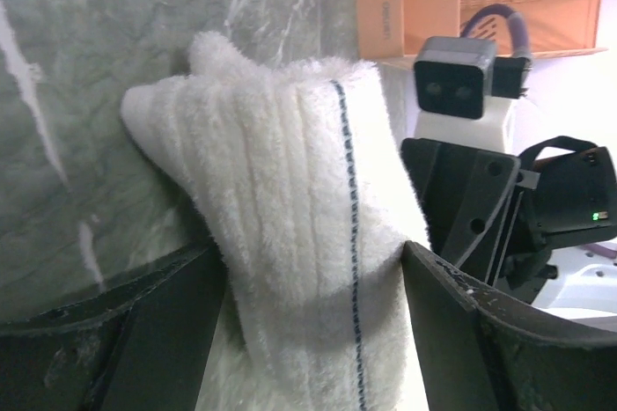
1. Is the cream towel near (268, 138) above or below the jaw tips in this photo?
above
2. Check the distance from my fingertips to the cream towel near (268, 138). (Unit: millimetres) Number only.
53
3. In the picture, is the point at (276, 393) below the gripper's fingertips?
yes
